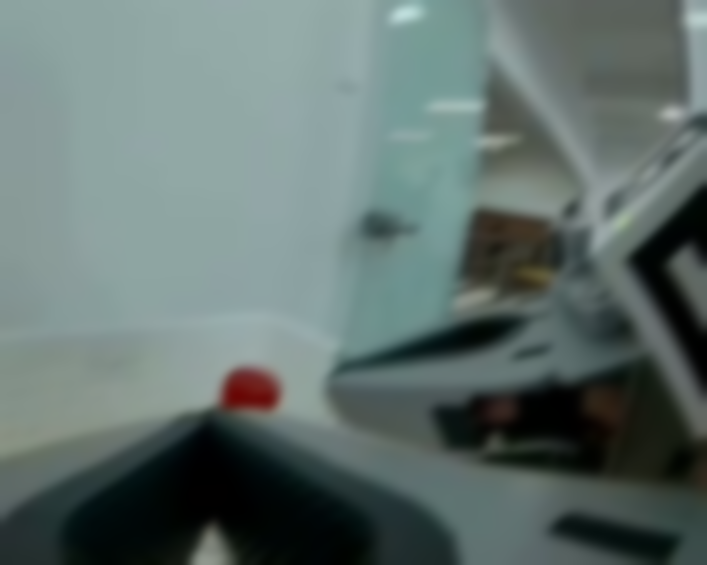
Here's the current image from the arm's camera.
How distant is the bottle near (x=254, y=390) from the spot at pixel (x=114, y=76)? 70.0cm
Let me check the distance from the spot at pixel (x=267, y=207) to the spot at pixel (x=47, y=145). 57.2cm
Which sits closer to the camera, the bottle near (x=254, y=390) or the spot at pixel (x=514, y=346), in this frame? the spot at pixel (x=514, y=346)
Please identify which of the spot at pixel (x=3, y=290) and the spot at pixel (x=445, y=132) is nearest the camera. the spot at pixel (x=3, y=290)
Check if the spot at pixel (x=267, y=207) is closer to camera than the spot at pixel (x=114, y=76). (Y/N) N
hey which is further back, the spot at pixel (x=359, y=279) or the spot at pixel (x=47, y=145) the spot at pixel (x=359, y=279)
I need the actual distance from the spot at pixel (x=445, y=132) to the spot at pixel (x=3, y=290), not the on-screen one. 154.4cm
